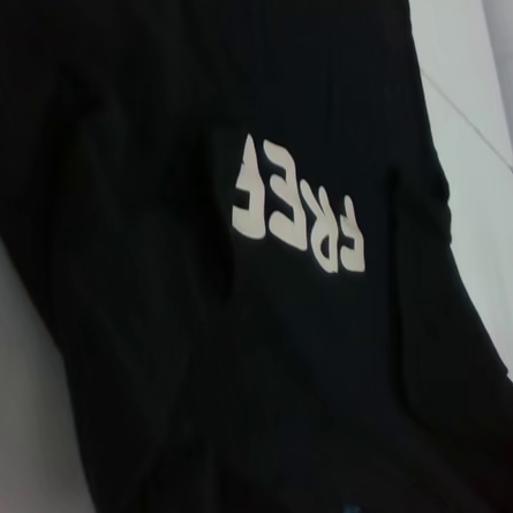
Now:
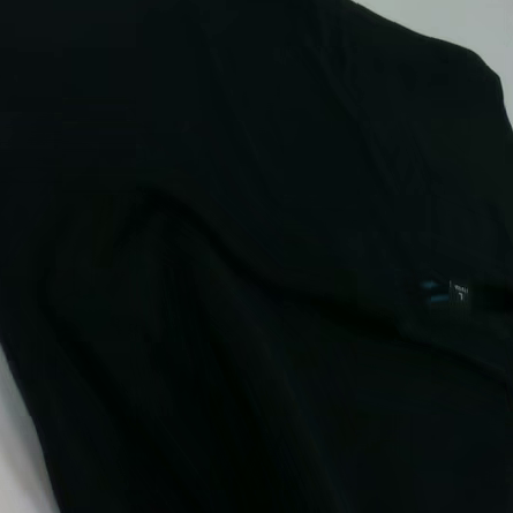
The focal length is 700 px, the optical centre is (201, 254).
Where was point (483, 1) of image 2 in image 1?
out of view
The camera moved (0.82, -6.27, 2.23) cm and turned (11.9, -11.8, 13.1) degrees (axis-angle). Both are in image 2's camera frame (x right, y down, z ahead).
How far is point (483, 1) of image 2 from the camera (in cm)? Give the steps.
Same point in image 1: out of view, so can't triangulate
Estimated depth ≈ 82.0 cm
